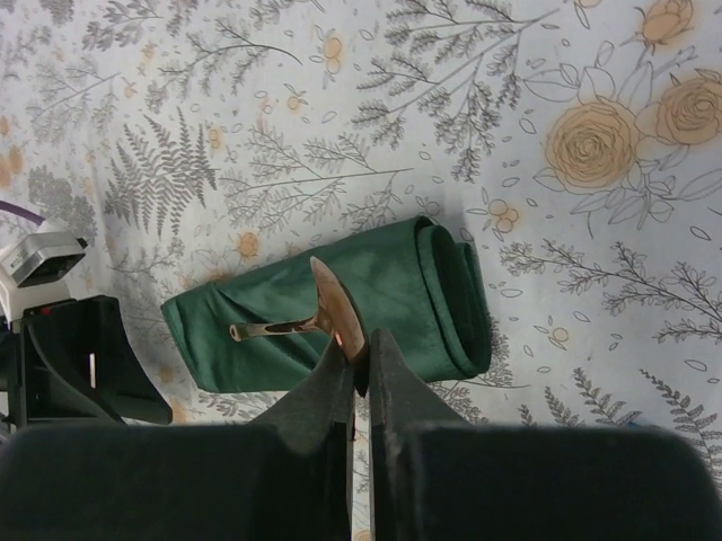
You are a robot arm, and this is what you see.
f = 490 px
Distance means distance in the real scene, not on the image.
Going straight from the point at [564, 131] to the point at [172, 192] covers 29.6 cm.
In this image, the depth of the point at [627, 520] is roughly 2.9 cm.
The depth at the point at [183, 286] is 40.6 cm.
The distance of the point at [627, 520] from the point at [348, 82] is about 28.6 cm.
